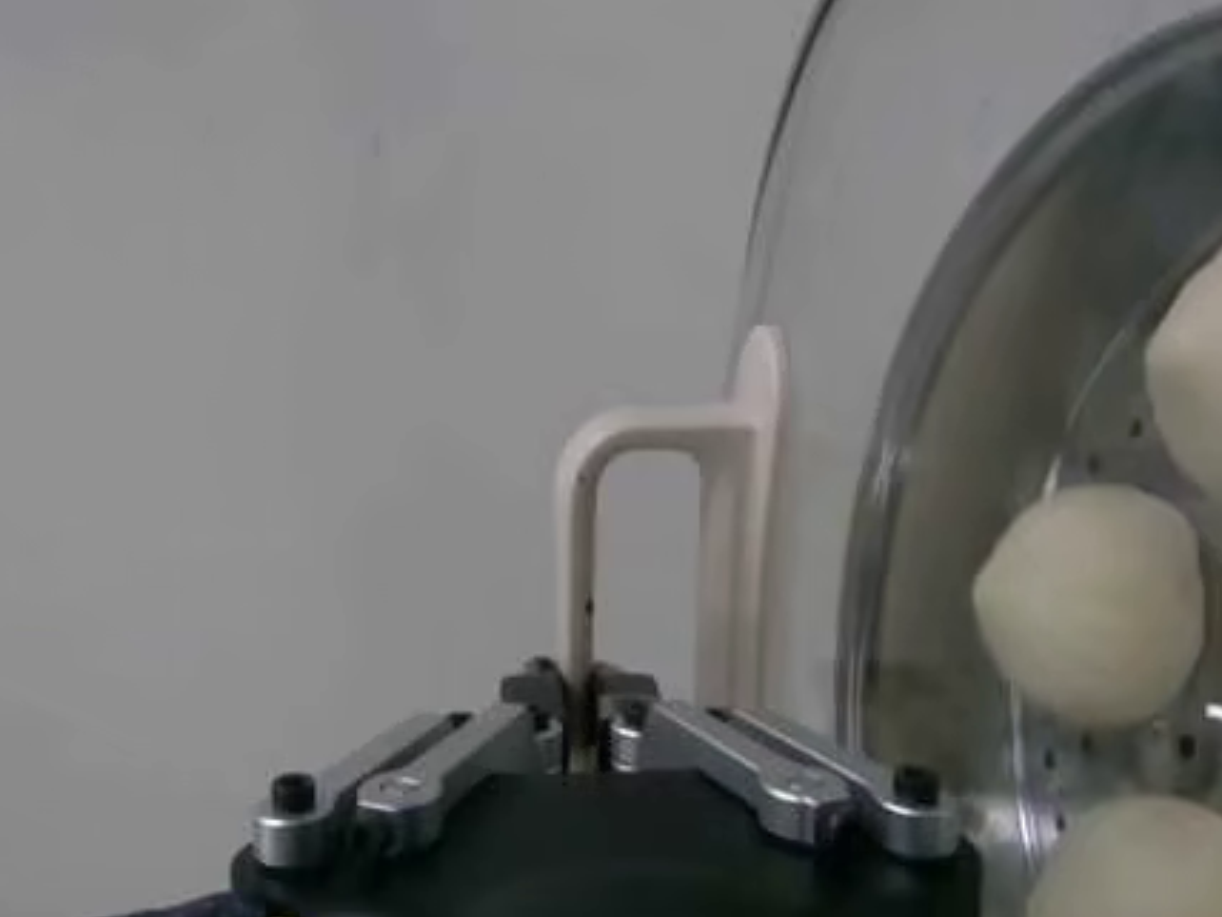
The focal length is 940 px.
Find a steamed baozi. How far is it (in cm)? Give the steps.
Pixel: (1089, 604)
Opposite edges: (1087, 487), (1087, 727)
Apparent size = 727 - 487 = 240 px
Actual size ≈ 7.5 cm
Distance = focal length × actual size / apparent size = 940 × 7.5 / 240 = 29.4 cm
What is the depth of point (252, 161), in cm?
51.2
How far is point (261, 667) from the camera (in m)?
0.558
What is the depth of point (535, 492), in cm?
53.6
